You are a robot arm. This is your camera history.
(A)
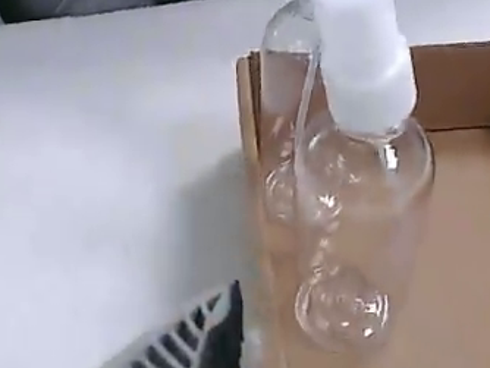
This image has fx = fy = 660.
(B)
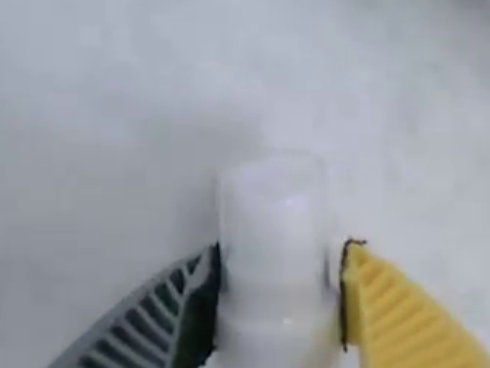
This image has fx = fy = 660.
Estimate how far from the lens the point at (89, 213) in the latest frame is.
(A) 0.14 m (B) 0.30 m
(A)
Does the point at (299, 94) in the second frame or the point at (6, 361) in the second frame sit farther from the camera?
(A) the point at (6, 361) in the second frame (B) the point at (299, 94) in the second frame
(A)
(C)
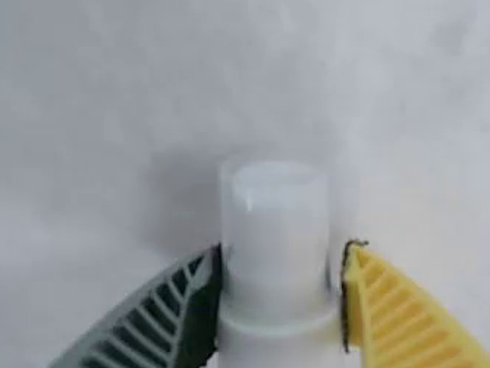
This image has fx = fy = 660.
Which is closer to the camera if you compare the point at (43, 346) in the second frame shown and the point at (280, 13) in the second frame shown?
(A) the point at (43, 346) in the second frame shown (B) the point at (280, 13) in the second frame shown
(B)
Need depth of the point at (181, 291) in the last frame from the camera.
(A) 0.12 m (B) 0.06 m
(A)
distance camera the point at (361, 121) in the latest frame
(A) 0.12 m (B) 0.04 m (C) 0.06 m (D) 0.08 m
(A)
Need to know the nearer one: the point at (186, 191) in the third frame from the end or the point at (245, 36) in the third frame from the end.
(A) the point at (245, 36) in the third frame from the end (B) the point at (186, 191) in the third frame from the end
(B)
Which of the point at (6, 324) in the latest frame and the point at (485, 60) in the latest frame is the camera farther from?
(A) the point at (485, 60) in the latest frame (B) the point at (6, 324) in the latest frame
(B)
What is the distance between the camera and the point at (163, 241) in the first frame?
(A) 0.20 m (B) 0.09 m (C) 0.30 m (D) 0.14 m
(C)
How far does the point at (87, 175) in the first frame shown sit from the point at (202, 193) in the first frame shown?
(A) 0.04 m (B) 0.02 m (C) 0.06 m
(C)
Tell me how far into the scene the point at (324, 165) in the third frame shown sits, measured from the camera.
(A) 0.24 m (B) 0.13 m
(B)
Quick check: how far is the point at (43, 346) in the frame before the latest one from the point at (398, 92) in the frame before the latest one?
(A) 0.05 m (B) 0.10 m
(B)
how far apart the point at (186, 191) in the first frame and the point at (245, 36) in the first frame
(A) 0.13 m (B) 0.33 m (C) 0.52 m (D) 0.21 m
(A)
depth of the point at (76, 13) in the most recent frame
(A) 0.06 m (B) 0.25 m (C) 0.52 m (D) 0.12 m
(D)
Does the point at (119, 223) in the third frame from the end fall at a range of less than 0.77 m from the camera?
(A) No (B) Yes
(B)
